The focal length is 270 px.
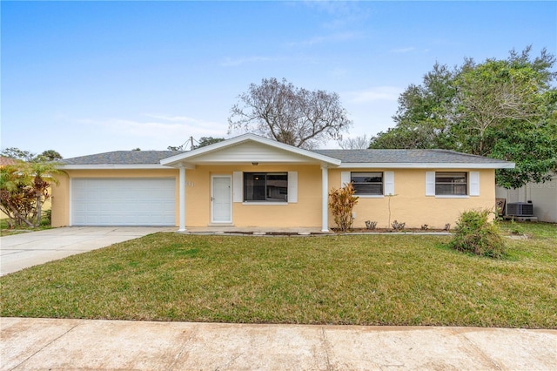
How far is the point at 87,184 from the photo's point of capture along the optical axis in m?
11.0

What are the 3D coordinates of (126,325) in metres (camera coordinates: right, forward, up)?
(-1.77, 3.11, -1.62)

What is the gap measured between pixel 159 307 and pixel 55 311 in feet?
4.27

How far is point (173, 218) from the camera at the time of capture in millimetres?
10906

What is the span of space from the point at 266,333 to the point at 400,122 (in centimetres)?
2421

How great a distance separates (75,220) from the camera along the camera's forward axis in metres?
11.0

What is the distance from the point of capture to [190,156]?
9039 mm

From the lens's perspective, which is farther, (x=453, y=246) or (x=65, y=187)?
(x=65, y=187)

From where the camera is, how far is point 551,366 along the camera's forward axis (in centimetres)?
240

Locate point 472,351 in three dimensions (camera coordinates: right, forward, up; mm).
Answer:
(1886, 2602, -1615)

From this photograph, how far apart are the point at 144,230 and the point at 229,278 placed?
22.2 ft

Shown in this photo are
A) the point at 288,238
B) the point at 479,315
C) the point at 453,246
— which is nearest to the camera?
the point at 479,315

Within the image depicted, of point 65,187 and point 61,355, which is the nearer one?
point 61,355

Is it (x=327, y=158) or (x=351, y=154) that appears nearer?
(x=327, y=158)

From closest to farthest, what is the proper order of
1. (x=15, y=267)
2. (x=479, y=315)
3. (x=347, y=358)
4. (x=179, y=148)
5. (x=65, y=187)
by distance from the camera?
(x=347, y=358)
(x=479, y=315)
(x=15, y=267)
(x=65, y=187)
(x=179, y=148)

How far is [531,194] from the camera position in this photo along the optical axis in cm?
1286

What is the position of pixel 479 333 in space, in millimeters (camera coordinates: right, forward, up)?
(2197, 2926, -1625)

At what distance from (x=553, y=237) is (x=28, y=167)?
18326 millimetres

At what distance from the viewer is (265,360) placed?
8.05 feet

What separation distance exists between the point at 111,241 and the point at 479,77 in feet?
56.4

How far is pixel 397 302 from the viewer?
142 inches

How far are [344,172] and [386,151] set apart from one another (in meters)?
3.23

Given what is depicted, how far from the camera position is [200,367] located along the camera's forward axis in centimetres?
237
